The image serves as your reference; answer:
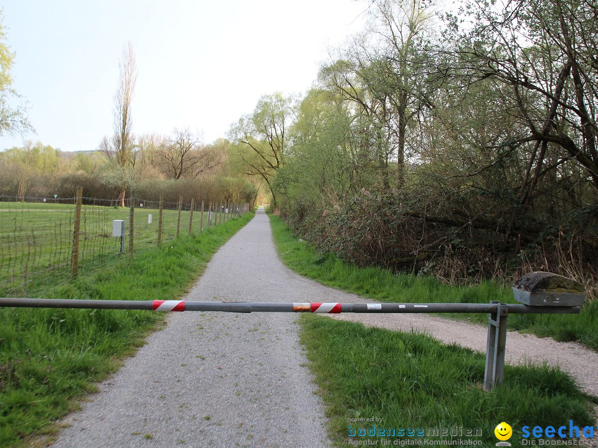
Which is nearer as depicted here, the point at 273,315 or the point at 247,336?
the point at 247,336

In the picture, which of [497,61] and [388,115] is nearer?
[497,61]

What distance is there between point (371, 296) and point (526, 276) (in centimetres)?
516

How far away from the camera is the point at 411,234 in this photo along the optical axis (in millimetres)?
10470

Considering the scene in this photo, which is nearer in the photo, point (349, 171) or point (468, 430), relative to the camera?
point (468, 430)

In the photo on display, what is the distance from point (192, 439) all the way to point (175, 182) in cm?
4856

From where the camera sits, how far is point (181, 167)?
59180 mm

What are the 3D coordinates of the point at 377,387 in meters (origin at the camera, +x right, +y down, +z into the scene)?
(0.77, 1.60, 3.74)

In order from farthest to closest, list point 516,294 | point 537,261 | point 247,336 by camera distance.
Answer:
point 537,261
point 247,336
point 516,294

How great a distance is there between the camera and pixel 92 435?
2948 mm

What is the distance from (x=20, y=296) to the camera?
5453mm

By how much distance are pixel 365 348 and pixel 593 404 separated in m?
2.24

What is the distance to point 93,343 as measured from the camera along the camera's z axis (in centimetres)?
467

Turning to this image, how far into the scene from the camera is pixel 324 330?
565 cm

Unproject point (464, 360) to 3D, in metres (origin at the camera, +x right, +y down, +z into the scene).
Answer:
(1.82, 1.50, 4.19)

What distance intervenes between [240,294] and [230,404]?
471 cm

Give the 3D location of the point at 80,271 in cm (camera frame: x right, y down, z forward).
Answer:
(-470, 103, 831)

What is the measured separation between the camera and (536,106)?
9.30 metres

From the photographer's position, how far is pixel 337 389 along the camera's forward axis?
12.6 ft

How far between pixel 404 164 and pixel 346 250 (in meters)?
3.32

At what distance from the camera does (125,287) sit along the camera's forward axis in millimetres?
6953

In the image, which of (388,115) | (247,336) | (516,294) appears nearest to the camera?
(516,294)

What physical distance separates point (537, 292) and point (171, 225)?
22.6 meters
